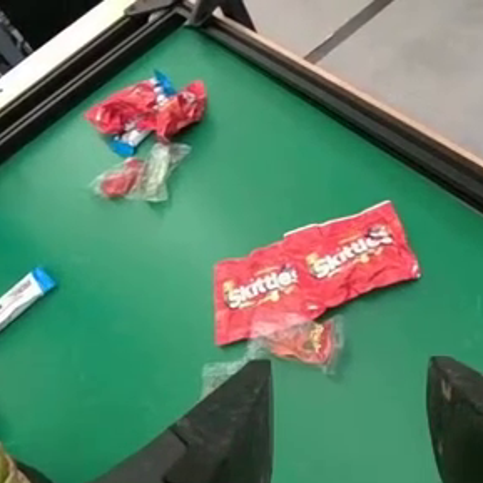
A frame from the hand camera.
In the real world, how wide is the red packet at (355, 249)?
That'd be about 72 mm.
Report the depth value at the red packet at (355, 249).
Its depth is about 380 mm.
